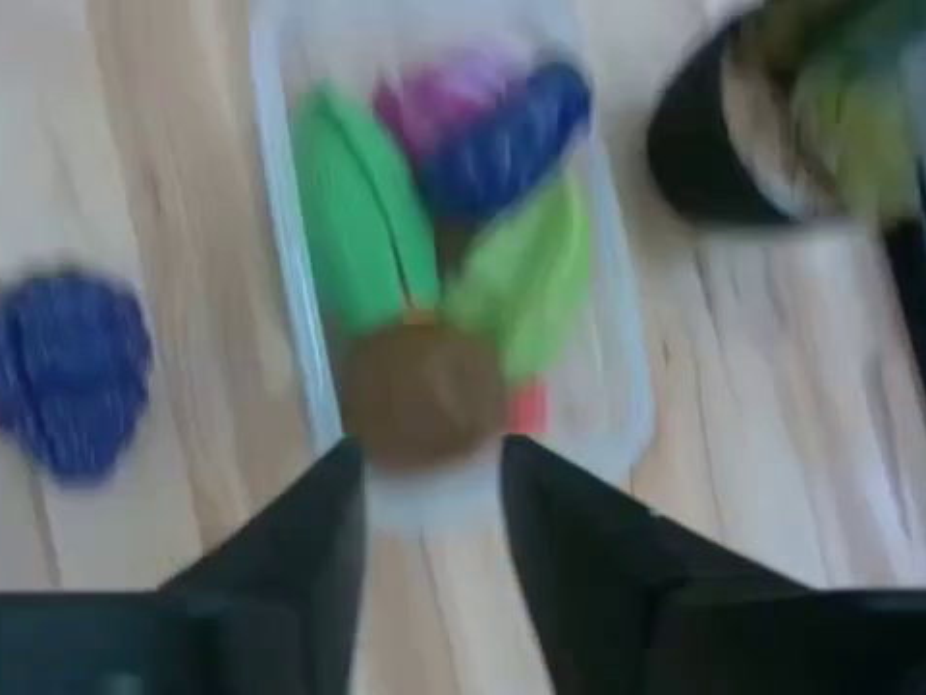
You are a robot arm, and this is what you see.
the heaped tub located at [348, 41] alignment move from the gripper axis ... 2 centimeters to the left, then 8 centimeters up
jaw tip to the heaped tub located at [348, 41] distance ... 21 centimeters
